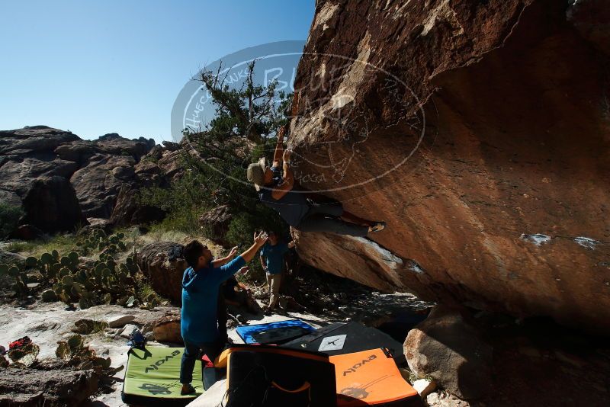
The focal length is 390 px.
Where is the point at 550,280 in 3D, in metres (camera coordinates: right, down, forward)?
(2.08, 0.66, 3.32)

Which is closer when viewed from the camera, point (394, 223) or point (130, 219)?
point (394, 223)

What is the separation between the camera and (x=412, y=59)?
2.40 meters

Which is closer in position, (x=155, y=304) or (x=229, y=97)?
(x=155, y=304)

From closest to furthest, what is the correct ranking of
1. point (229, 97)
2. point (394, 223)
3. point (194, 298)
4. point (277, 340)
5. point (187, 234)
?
1. point (194, 298)
2. point (394, 223)
3. point (277, 340)
4. point (229, 97)
5. point (187, 234)

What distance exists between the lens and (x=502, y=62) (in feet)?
6.52

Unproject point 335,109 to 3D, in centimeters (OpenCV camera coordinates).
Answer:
(23, -72, 297)

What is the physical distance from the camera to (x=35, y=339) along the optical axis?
18.1 ft

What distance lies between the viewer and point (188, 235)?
1350 cm

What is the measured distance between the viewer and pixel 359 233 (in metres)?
3.94

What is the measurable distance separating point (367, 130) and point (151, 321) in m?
4.66

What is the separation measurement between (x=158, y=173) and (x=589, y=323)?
25991 millimetres

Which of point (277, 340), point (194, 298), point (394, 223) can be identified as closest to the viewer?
point (194, 298)

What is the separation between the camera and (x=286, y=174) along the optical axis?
372 centimetres

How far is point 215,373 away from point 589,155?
10.3 ft

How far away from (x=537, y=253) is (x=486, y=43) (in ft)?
6.16

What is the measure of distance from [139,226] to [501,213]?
55.2 feet

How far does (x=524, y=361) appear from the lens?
11.3ft

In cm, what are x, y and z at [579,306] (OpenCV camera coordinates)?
(237, 89, 338)

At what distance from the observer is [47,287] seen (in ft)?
27.1

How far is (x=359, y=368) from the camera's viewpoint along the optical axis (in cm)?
353

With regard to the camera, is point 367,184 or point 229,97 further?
point 229,97

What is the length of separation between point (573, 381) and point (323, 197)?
2.61 meters
